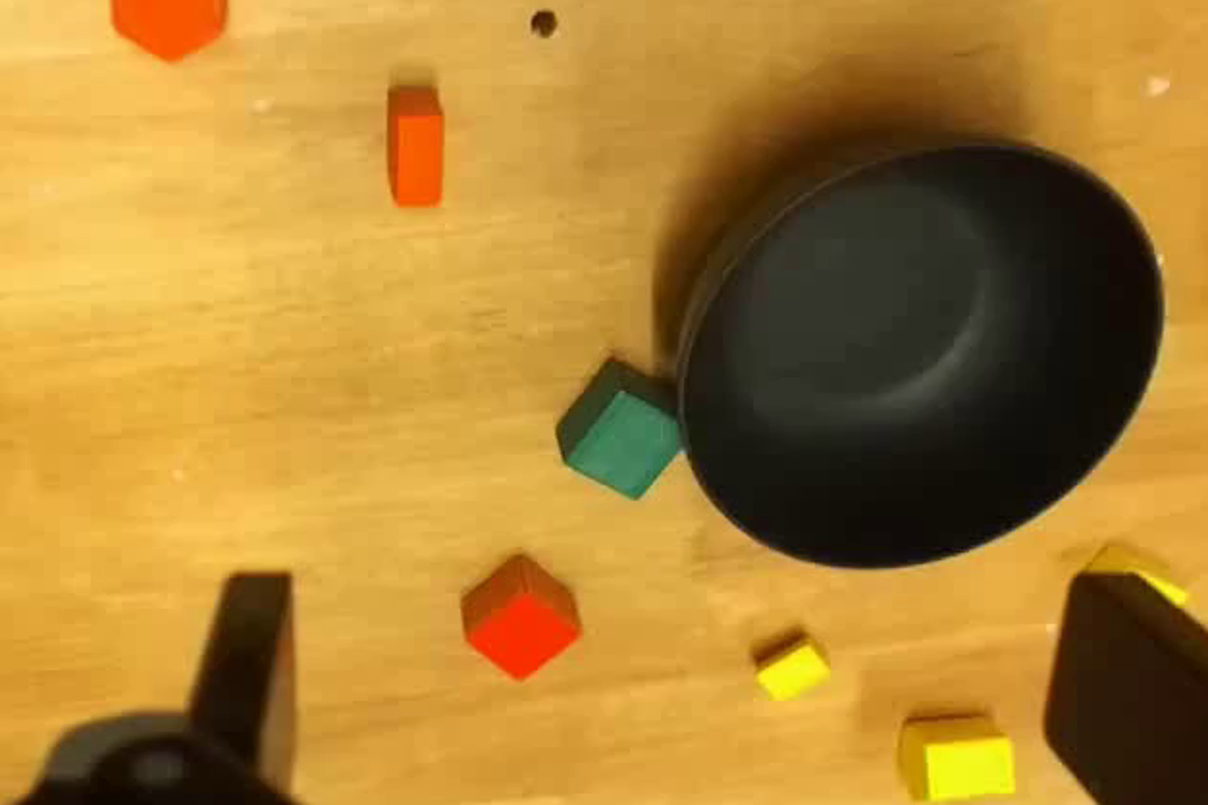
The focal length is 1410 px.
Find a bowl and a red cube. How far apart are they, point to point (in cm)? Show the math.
Bowl: at (912, 357), depth ≈ 56.3 cm
Red cube: at (525, 621), depth ≈ 59.9 cm
Gap across the image ≈ 18.6 cm
Depth gap = 59.9 - 56.3 = 3.6 cm
Straight-line distance = √(gap across the image² + depth gap²) = √(18.6² + 3.6²) = 18.9 cm
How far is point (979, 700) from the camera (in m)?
0.671
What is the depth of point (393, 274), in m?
0.536
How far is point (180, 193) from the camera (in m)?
0.514
